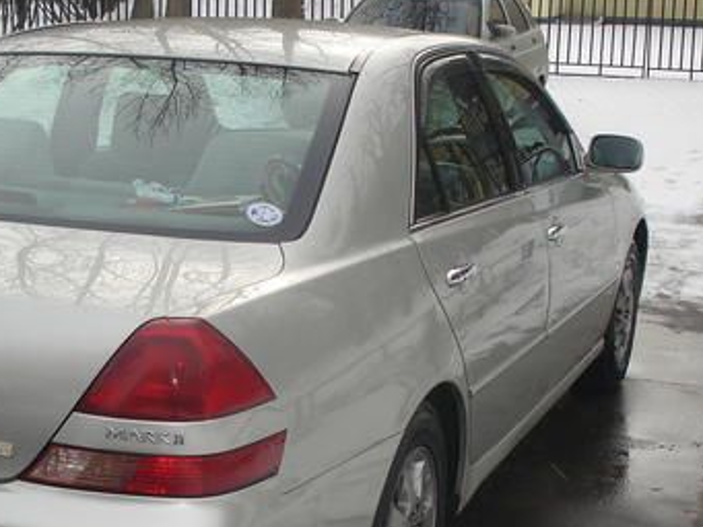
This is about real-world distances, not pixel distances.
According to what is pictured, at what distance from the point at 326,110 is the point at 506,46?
1419 cm

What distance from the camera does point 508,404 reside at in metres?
4.83

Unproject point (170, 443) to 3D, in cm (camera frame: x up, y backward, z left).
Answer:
(-35, -305, 35)

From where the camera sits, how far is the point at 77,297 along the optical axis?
3204 mm

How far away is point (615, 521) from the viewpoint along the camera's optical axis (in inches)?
208

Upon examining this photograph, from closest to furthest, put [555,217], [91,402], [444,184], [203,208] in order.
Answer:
[91,402] → [203,208] → [444,184] → [555,217]

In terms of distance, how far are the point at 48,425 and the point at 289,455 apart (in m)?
0.52

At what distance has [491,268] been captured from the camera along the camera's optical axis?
461 centimetres

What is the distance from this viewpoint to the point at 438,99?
15.2 ft

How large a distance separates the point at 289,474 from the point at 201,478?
0.27 meters

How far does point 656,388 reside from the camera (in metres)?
7.08

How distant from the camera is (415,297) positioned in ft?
13.0

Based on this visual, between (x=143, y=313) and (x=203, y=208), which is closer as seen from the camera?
(x=143, y=313)

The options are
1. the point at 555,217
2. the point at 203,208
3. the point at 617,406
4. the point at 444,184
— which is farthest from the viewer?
the point at 617,406

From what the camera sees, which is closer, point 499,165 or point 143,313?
point 143,313

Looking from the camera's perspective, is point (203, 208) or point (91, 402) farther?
point (203, 208)

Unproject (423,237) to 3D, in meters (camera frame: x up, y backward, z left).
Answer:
(0.07, -4.16, -0.19)

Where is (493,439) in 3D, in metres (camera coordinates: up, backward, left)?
(-0.53, -4.73, -0.42)

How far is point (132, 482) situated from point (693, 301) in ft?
21.0

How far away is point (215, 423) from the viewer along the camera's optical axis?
3088mm

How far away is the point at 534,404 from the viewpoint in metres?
5.27

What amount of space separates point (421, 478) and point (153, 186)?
3.39 ft

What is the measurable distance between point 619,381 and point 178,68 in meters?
3.36
